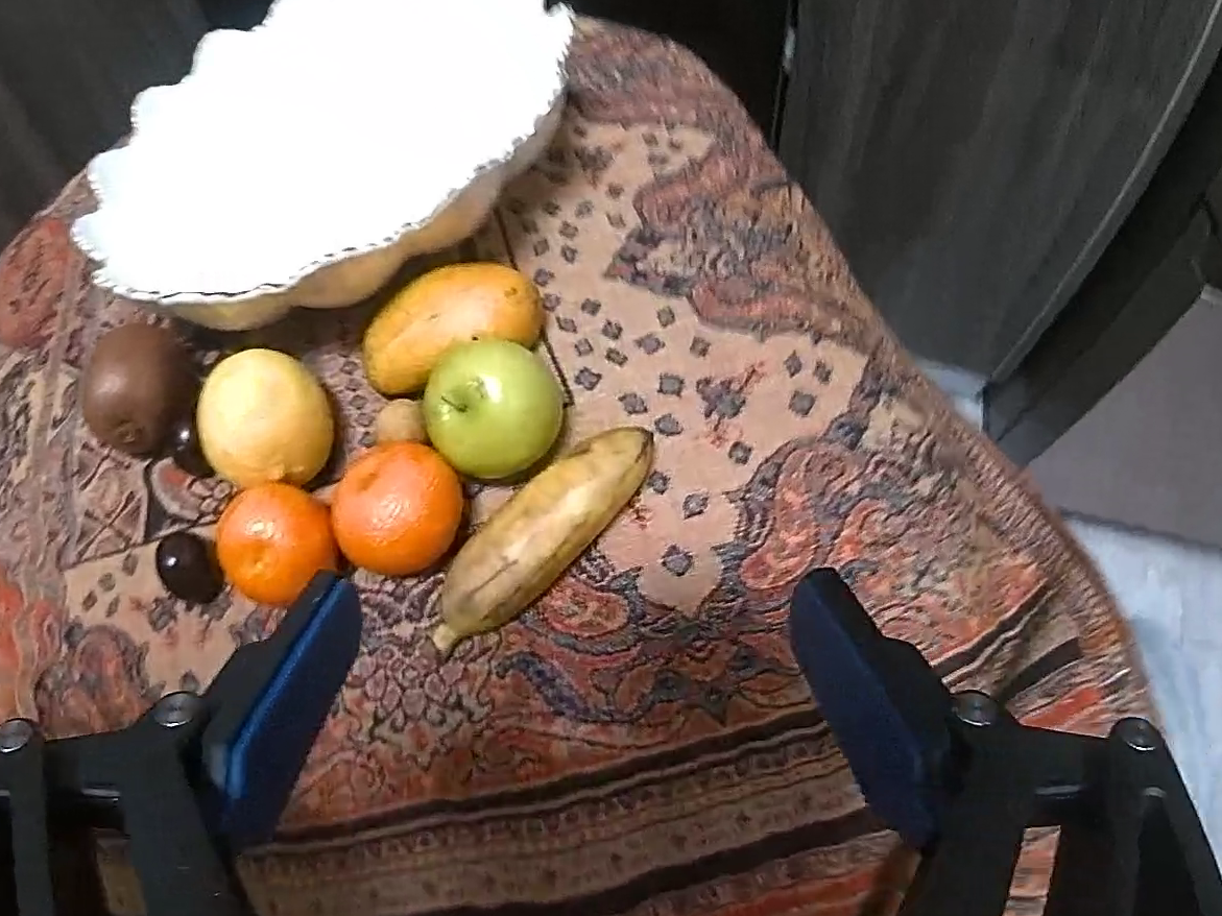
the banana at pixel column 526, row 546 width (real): 29mm
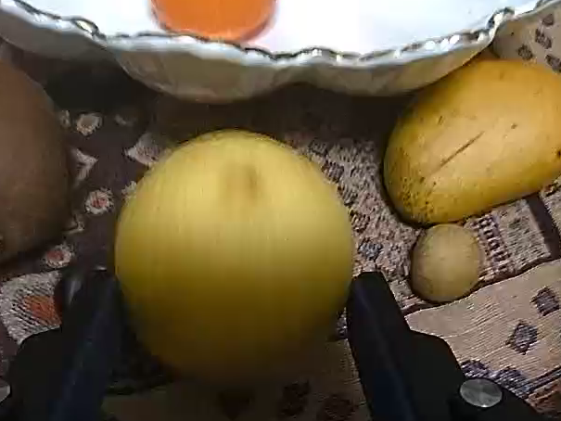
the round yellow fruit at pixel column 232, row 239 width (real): 52mm
